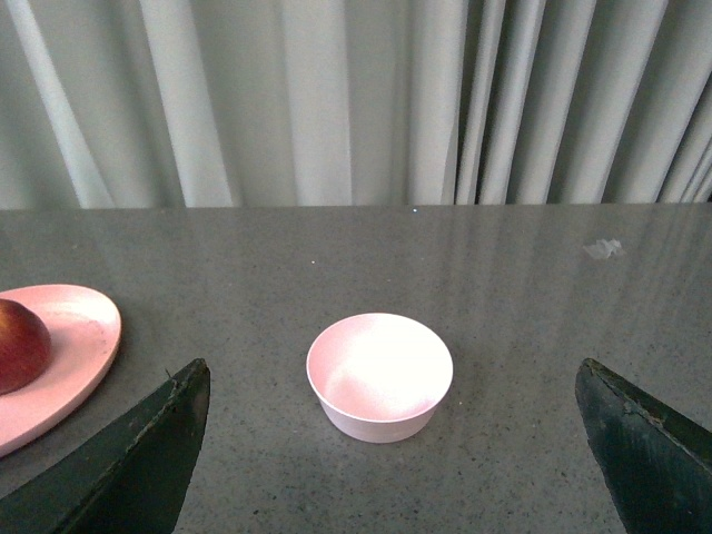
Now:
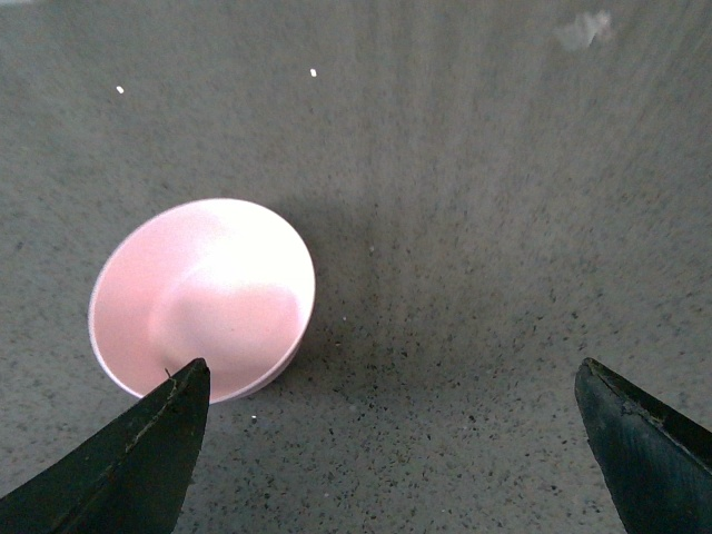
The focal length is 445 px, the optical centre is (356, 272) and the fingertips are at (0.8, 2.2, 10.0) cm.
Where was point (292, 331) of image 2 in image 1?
[431, 400]
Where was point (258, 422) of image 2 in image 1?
[405, 462]
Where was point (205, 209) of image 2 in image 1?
[371, 319]
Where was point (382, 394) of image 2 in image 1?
[494, 452]
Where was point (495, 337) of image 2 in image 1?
[572, 423]
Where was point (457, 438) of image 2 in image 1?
[554, 486]
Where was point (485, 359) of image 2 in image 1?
[567, 437]
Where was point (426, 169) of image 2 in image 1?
[507, 319]
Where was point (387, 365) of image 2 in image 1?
[495, 434]
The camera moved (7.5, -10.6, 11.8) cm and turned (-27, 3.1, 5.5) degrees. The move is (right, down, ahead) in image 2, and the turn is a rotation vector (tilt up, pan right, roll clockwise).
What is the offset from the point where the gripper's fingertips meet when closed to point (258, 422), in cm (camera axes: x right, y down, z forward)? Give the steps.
In image 1: (405, 462)
Lens distortion: small
With the camera's turn undone = (405, 462) rotated by (27, -3.1, -5.5) degrees = (384, 238)
Shift in y = 238 - 422 = -184 px
Pixels from centre = 238 - 272 = -34 px
Depth = (focal length * move down - pixels from centre * move ahead) / shift = (445 * (-10.6) - (-34) * 11.8) / (-184) = (-4717 - (-401.2)) / (-184) = -4315.8 / (-184) = 23.5 cm
Right of the camera = (x - centre x) * depth / focal length = (258 - 356) * 23.5 / 445 = -5.2 cm
Down from the camera = (y - centre y) * depth / focal length = (422 - 272) * 23.5 / 445 = 7.9 cm
From the fingertips = (right, down, depth) - fingertips = (-5.2, 7.9, 23.5) - (0.8, 2.2, 10.0) = (-6.0, 5.7, 13.5) cm
Between the fingers? no
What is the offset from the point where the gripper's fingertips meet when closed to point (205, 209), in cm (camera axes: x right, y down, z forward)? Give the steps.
In image 1: (371, 319)
Lens distortion: small
With the camera's turn undone = (371, 319) rotated by (27, -3.1, -5.5) degrees = (341, 101)
Shift in x = 341 - 205 = 136 px
Pixels from centre = 341 - 356 = -15 px
Depth = (focal length * move right - pixels from centre * move ahead) / shift = (445 * 7.5 - (-15) * 11.8) / 136 = (3337.5 - (-177)) / 136 = 3514.5 / 136 = 25.8 cm
Right of the camera = (x - centre x) * depth / focal length = (205 - 356) * 25.8 / 445 = -8.8 cm
Down from the camera = (y - centre y) * depth / focal length = (209 - 272) * 25.8 / 445 = -3.7 cm
From the fingertips = (right, down, depth) - fingertips = (-8.8, -3.7, 25.8) - (0.8, 2.2, 10.0) = (-9.6, -5.9, 15.8) cm
Between the fingers? no
